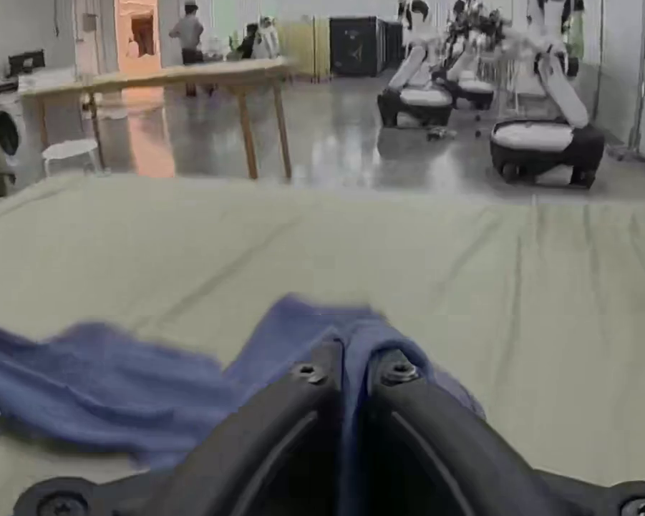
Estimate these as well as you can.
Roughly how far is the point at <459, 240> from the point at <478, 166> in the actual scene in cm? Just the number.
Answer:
206
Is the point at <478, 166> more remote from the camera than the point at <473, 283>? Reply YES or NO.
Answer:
YES.
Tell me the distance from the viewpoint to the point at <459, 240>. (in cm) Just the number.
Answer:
76
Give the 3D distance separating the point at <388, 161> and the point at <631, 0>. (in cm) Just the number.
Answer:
245
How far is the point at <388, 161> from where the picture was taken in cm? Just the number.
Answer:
282
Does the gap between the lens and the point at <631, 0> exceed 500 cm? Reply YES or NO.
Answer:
NO.
